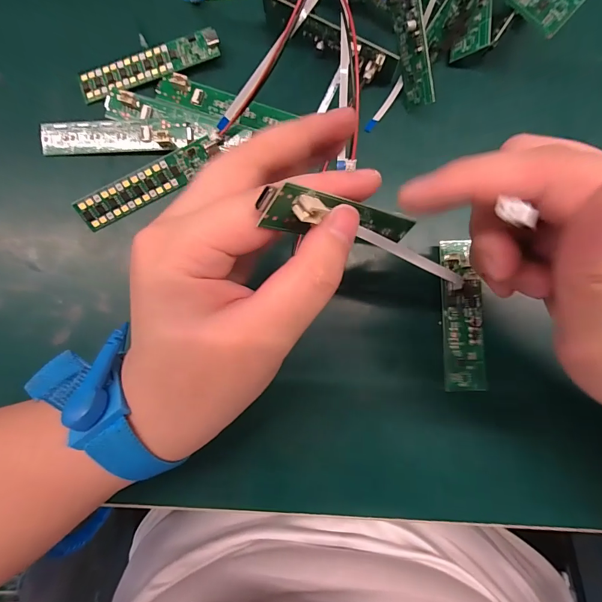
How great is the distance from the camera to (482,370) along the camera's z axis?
20.4 centimetres

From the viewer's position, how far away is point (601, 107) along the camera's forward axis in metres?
0.21

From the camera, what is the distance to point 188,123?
210 millimetres

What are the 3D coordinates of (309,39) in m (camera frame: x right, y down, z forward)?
(0.005, -0.152, 0.216)

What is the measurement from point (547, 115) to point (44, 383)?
0.29 metres

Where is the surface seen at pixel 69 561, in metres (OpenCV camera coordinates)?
(-0.282, 0.317, 0.450)

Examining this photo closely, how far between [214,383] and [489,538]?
307 millimetres

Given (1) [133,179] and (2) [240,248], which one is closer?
(2) [240,248]

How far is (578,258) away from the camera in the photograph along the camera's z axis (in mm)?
92

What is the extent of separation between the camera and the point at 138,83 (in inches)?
8.34

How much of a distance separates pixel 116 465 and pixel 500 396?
189mm

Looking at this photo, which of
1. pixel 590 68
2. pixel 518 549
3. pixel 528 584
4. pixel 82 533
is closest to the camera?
pixel 590 68

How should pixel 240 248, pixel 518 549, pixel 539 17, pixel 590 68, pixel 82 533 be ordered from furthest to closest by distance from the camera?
1. pixel 518 549
2. pixel 82 533
3. pixel 590 68
4. pixel 539 17
5. pixel 240 248

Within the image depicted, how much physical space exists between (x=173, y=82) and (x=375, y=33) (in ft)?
0.41

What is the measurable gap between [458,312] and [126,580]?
34.1 cm

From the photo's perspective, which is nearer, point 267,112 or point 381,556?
point 267,112

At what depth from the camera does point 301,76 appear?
22.5 centimetres

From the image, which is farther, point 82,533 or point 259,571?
point 82,533

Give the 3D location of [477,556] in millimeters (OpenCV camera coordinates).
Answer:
(131, 190, 275)

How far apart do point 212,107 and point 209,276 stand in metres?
0.14

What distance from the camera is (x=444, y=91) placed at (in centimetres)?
22.6

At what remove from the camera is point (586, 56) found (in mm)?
219

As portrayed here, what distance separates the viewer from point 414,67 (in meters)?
0.20
